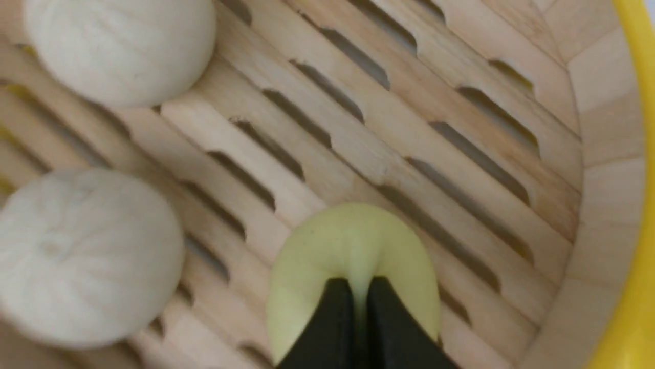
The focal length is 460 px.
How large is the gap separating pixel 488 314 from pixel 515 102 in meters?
0.069

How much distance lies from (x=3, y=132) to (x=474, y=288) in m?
0.170

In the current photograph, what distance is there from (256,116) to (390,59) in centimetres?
4.9

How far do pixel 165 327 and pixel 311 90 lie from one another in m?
0.092

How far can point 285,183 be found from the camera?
154 millimetres

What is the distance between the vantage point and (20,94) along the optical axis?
6.47 inches

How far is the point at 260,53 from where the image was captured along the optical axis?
0.160 metres

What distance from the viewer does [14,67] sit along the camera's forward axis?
0.544ft

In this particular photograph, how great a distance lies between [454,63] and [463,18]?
0.016 metres

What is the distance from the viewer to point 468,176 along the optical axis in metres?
0.152

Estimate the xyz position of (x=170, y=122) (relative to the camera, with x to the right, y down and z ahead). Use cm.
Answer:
(-5.7, -2.4, 15.8)

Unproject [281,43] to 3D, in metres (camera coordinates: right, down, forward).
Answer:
(-0.019, -0.051, 0.160)

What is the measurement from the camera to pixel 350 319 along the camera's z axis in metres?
0.098

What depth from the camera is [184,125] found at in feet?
0.515

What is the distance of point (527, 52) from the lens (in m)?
0.149

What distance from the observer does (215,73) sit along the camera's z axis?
0.521 feet

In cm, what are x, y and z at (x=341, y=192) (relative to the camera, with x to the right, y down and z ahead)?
(0.1, 0.0, 15.3)

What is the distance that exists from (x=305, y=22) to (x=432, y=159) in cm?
6.4
